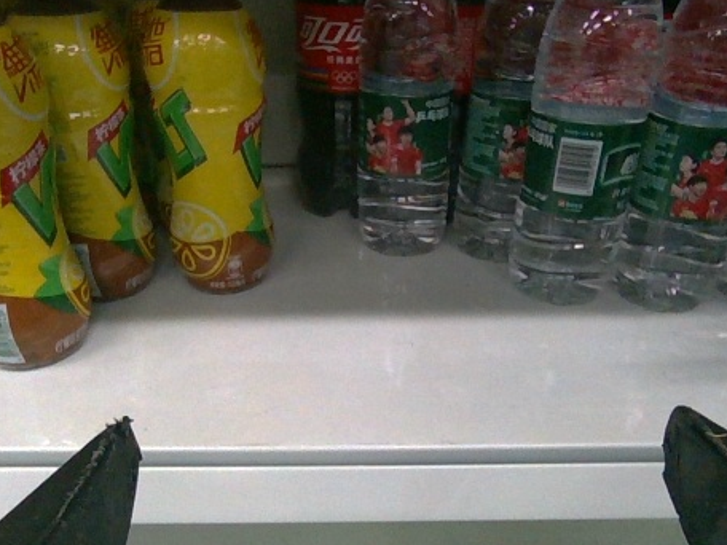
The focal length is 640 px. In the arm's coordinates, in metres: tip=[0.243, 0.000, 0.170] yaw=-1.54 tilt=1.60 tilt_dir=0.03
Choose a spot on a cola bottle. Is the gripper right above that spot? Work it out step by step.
Cola bottle: at (329, 66)
Where the gripper would land: below the picture
Error right in the picture ~ -0.013 m
Error up in the picture ~ 0.402 m
Picture right, in the arm's axes = (cos(yaw), sin(yaw)) = (cos(-1.54), sin(-1.54)) = (0.031, -1.000)
Picture up, in the arm's axes = (-sin(yaw), cos(yaw)) = (1.000, 0.031)
Move = error right * picture right + error up * picture up = -0.013 * (0.031, -1.000) + 0.402 * (1.000, 0.031) = (0.402, 0.025) m
Target = tip + move = (0.243, 0.000) + (0.402, 0.025) = (0.645, 0.025) m
Distance to move = sqrt(0.402**2 + 0.025**2) = 0.403 m
Lined up (within 0.02 m)? 0.403 >= 0.02, so no
